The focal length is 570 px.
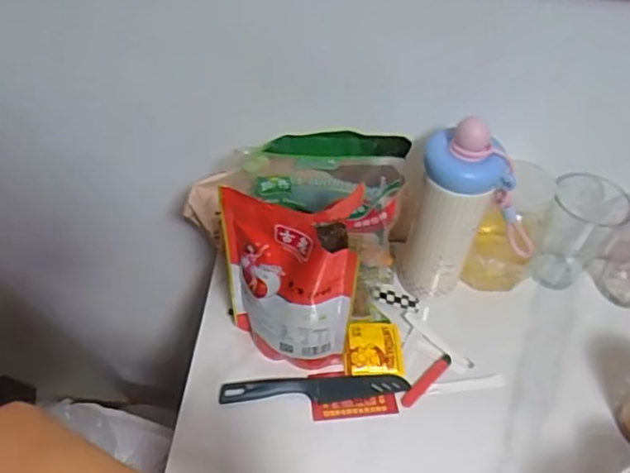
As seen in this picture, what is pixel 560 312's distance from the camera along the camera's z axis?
69.9 centimetres

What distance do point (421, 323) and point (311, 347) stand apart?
0.487 feet

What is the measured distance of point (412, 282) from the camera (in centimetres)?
68.3

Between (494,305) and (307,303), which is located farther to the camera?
(494,305)

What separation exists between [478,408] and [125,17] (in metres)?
0.551

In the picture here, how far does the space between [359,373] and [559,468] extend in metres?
0.216

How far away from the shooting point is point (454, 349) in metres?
0.647

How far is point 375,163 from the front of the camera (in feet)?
2.015

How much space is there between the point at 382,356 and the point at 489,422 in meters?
0.127

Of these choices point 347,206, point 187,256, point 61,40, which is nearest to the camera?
point 347,206

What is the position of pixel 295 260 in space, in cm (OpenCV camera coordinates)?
(-1.7, 2.2, 51.3)

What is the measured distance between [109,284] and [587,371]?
654mm

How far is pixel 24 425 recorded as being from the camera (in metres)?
0.269

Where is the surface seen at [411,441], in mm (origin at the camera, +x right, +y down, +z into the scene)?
(97, 206, 579)

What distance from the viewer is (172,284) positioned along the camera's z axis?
842 millimetres

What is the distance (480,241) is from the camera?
71.6 centimetres

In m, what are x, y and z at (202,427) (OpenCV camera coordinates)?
(-0.112, 0.190, 0.574)

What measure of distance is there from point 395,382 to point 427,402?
3.8 cm

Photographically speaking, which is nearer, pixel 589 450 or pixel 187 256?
pixel 589 450

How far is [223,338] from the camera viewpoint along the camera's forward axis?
0.648 meters

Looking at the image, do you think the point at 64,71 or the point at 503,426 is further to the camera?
the point at 64,71

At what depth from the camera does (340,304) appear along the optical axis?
1.789 ft

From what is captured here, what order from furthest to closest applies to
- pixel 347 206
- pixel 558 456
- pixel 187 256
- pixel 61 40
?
pixel 187 256 → pixel 61 40 → pixel 558 456 → pixel 347 206
